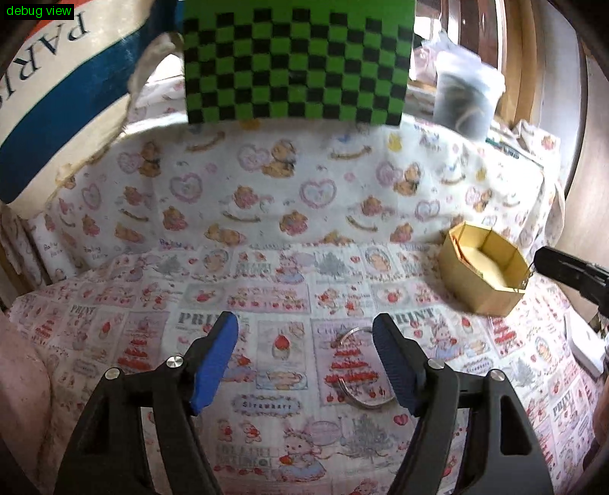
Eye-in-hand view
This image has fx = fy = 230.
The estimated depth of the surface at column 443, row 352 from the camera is 15.9 cm.
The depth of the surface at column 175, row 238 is 24.0 cm.
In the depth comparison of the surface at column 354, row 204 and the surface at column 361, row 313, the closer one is the surface at column 361, row 313.
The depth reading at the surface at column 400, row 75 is 13.0 cm.
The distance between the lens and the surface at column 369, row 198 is 23.1 cm.
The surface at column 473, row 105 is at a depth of 17.1 cm.
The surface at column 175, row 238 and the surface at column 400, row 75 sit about 27.6 cm from each other.
